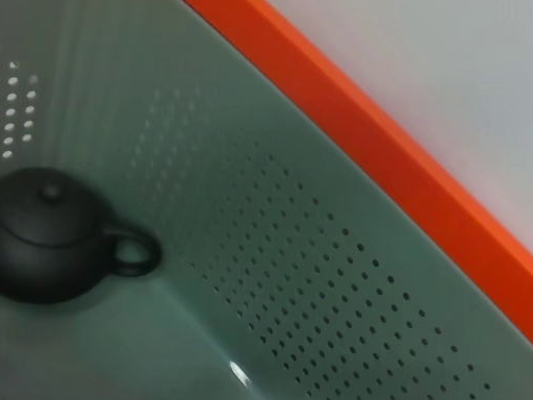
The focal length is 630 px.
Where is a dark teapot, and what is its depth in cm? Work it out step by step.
Pixel: (40, 236)
Opposite edges: (46, 169), (69, 298)
Apparent span = √((69 − 46)² + (298 − 169)²) = 131 px
Physical span ≈ 7.2 cm
Depth = focal length × physical span ÷ apparent span = 630 × 7.2 ÷ 131 = 34.6 cm
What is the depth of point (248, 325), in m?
0.364
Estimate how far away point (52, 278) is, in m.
0.335
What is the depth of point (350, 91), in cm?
25.9
